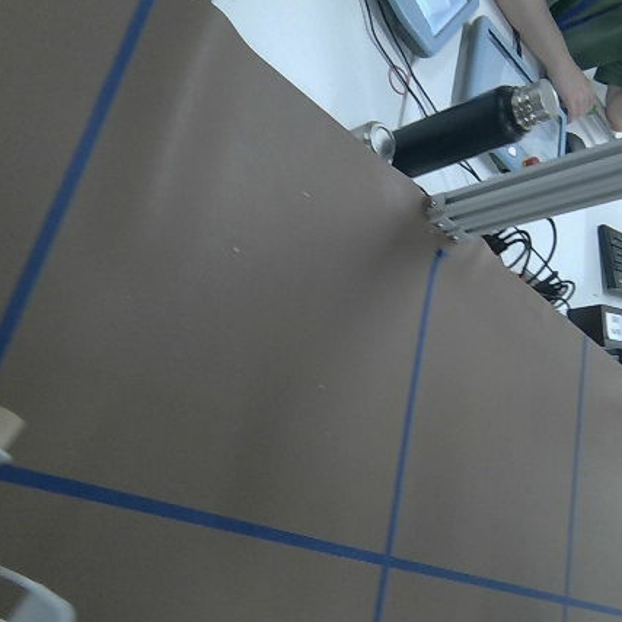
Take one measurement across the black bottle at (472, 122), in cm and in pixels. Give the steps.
Actual span ≈ 5.7 cm
Endpoints: (464, 103), (484, 151)
Span in the image = √((484 - 464)² + (151 - 103)²) = 52 px
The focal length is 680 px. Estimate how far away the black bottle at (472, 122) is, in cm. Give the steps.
Depth = focal length × actual span / span in the image = 680 × 5.7 / 52 = 74.5 cm
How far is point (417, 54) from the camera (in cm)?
93.7
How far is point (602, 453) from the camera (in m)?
1.061
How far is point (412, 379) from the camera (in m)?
0.720
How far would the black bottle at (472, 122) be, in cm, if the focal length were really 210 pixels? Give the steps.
Depth = focal length × actual span / span in the image = 210 × 5.7 / 52 = 23.0 cm
